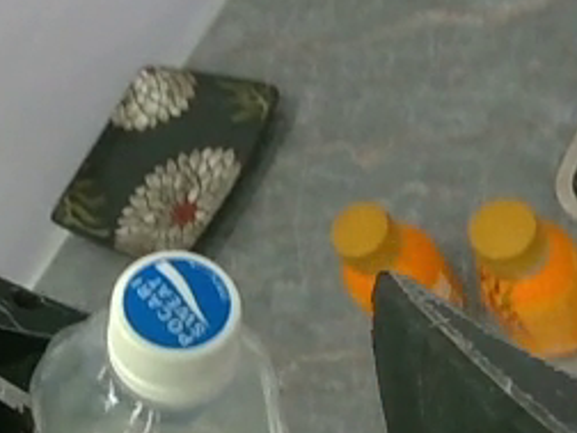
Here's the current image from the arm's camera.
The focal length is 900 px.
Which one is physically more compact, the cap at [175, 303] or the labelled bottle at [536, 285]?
cap
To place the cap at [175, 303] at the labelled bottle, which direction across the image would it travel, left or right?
right
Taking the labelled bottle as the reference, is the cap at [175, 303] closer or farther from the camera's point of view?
closer
